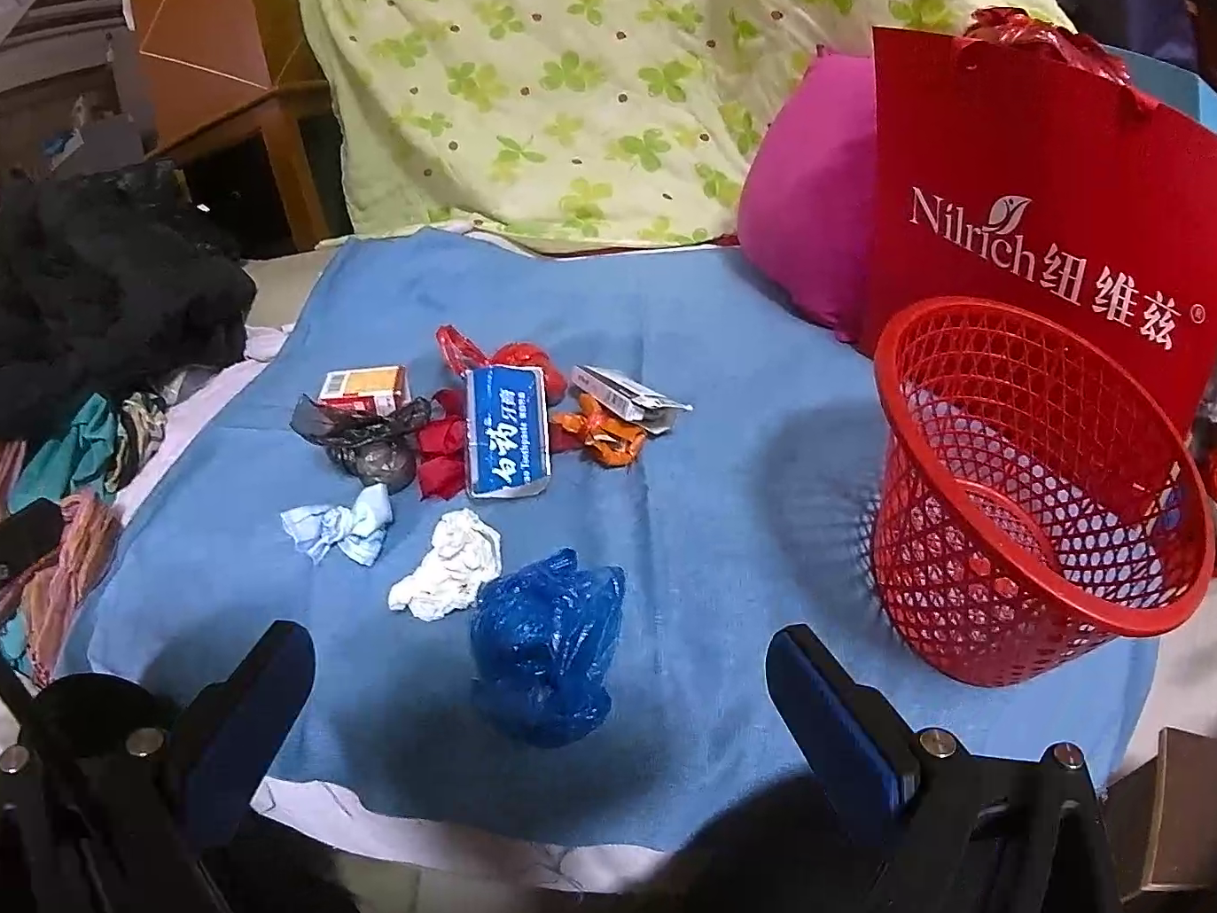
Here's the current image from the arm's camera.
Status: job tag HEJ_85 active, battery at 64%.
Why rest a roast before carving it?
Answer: Resting lets the juices settle so the meat stays moist.
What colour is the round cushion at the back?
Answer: The cushion is bright pink-purple.
Set the gripper width for the toothpaste box located at (x=508, y=432): how wide is it in cm?
Answer: Approximately 5.6 cm.
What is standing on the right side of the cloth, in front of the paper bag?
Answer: It is a plastic basket with a mesh of holes in its sides.
please estimate depth for the pale blue wad located at (x=344, y=529)
(Unit: cm)
Answer: Approximately 37.0 cm.
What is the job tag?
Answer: The job tag is HEJ_85.
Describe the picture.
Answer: Two gripper jaws reach over a cloth scattered with crumpled bags, tissue and small boxes, with a basket on the right and a patterned fabric behind.
